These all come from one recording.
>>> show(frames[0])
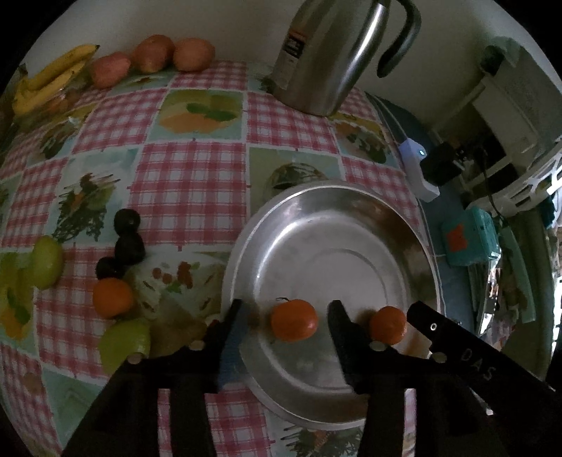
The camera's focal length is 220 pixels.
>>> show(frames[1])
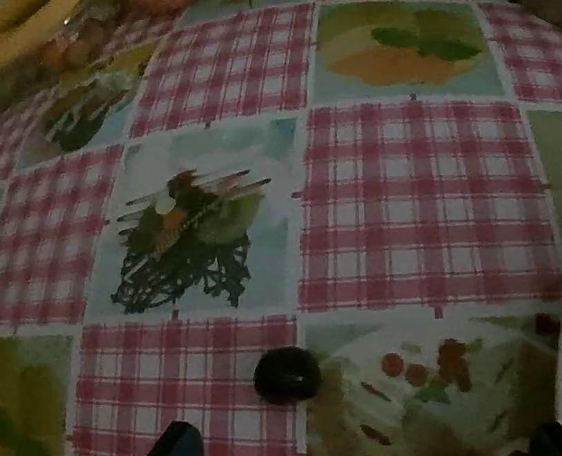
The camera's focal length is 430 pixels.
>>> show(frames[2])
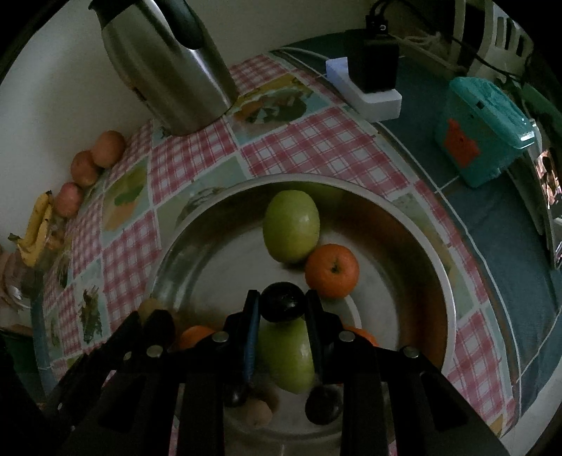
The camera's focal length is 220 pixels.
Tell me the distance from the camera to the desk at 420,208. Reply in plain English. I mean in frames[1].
7.7in.
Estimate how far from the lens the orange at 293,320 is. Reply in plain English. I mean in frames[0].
About 6.0in.
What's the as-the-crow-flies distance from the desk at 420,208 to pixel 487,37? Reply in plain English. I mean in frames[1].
Close to 6.0in.
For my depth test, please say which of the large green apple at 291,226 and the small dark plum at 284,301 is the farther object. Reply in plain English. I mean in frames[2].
It would be the large green apple.
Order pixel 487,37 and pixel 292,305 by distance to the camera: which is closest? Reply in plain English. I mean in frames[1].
Pixel 292,305 sits closer.
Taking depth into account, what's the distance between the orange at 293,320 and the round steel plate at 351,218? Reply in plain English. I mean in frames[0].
I get 5.2in.
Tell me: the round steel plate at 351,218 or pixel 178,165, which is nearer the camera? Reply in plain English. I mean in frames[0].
Pixel 178,165 is closest.
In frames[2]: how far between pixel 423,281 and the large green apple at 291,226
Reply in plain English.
Around 3.7in.
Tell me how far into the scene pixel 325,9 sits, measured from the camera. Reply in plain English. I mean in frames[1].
Its depth is about 11.7in.
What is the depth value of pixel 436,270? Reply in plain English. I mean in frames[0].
Maybe 10.3in.
